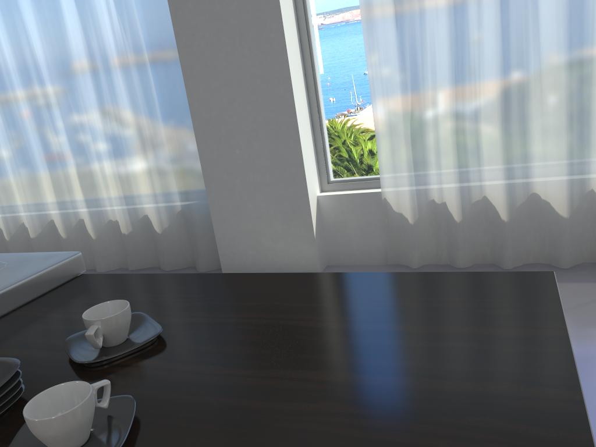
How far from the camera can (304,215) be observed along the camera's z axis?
3.36m

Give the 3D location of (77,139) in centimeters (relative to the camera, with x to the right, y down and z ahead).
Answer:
(-167, -64, 390)

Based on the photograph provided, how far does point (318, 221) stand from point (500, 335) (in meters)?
2.72

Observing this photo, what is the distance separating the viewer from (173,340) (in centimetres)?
88

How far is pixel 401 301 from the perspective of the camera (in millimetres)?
887

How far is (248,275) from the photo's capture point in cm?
113

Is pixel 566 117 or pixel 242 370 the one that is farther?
pixel 566 117

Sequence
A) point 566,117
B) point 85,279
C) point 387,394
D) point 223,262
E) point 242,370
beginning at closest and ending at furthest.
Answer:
point 387,394 → point 242,370 → point 85,279 → point 566,117 → point 223,262

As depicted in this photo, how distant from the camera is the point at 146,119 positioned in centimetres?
365

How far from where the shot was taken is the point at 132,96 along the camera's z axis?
3.61 metres

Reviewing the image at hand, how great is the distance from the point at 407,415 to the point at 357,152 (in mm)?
2894

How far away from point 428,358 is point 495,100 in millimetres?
2428

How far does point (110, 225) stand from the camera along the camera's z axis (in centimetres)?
410

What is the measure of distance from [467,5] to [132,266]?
9.72 feet

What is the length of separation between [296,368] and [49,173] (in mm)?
3930

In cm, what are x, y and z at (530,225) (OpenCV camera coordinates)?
(134, 1, 298)

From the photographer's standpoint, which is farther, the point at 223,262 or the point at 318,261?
the point at 223,262

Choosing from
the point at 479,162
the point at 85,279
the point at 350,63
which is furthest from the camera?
the point at 350,63

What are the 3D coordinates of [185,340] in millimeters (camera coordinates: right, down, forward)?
(-190, 197, 871)

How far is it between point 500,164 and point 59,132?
10.5 ft

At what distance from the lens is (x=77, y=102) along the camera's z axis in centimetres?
384

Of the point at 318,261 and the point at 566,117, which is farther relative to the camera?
the point at 318,261

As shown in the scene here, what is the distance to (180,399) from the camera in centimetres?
70
